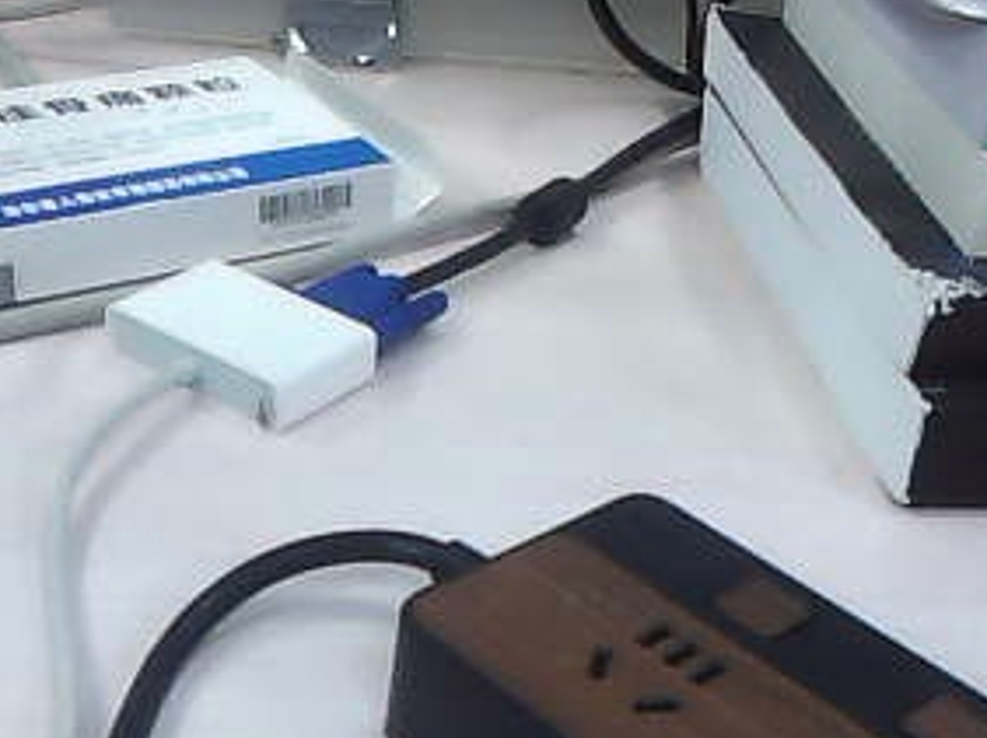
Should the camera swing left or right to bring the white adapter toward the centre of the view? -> left
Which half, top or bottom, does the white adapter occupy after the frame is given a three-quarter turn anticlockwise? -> top
